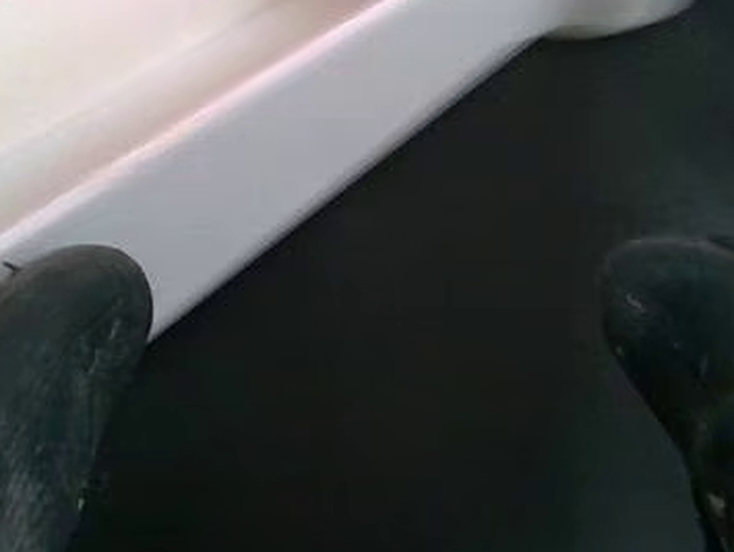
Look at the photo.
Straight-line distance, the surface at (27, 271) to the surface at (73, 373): 0.5 inches.
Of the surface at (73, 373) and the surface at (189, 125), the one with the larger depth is the surface at (189, 125).
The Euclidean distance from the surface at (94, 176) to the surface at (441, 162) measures 3.1 inches.
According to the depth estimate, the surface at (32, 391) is 2.7 inches from the camera.
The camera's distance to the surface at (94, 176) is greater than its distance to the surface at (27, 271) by 0.8 inches.
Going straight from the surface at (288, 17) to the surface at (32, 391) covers 5.3 inches.
